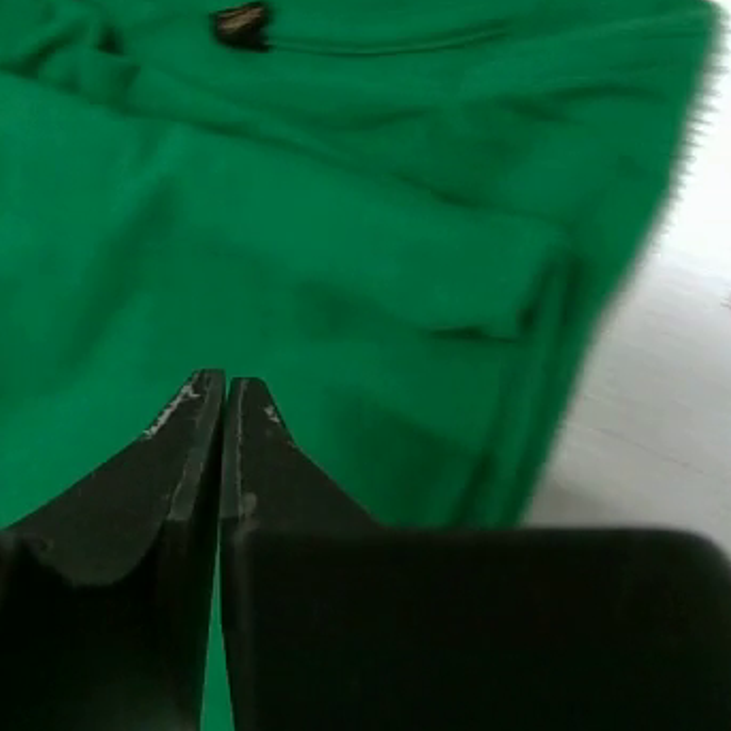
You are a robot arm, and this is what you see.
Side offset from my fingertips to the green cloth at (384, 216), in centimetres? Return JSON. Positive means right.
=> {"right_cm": 3.8}
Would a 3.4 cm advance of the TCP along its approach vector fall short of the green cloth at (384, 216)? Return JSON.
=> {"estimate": true}
